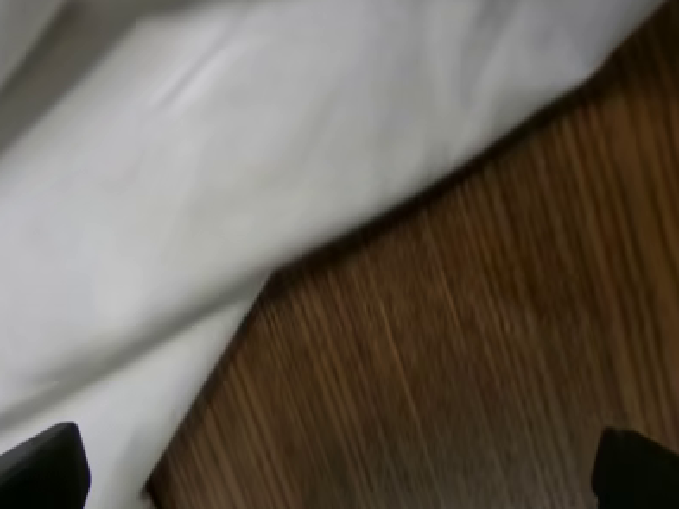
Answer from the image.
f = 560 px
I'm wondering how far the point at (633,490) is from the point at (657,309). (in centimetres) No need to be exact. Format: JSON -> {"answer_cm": 5}
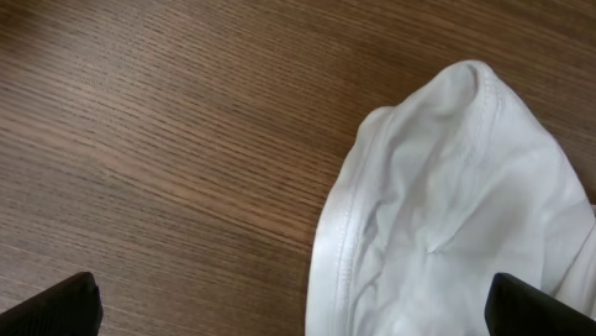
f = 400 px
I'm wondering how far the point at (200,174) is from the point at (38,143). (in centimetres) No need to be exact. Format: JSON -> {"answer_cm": 8}
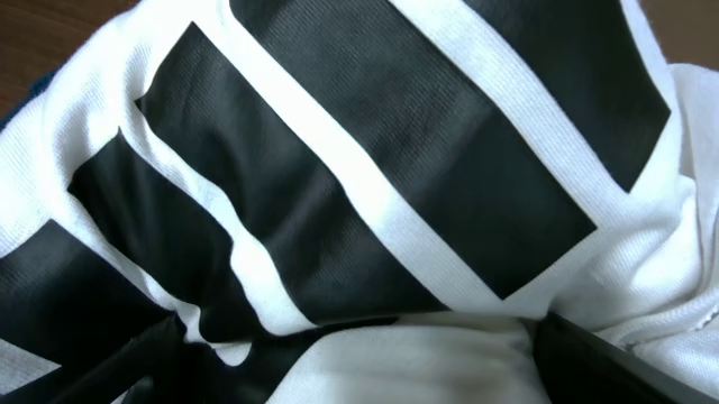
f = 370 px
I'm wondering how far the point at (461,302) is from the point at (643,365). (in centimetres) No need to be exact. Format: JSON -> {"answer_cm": 3}
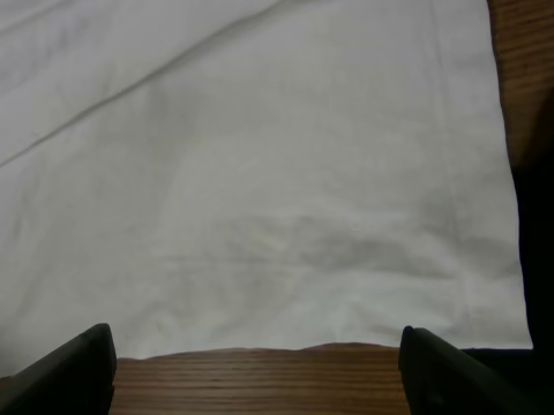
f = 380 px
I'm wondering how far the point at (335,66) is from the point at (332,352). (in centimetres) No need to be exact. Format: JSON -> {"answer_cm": 16}
